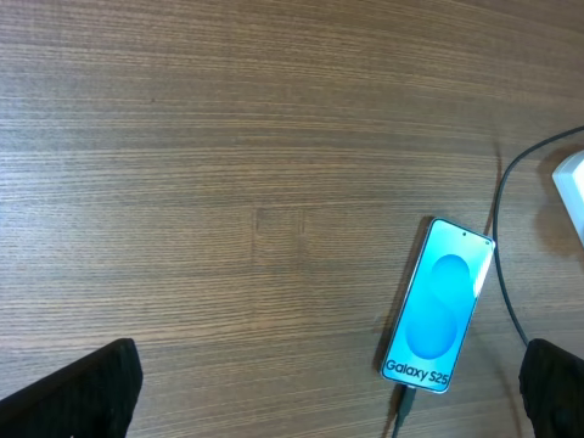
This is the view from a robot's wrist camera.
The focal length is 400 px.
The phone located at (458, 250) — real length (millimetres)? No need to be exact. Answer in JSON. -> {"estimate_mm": 145}
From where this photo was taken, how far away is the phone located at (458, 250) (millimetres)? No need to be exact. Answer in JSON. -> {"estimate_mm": 351}
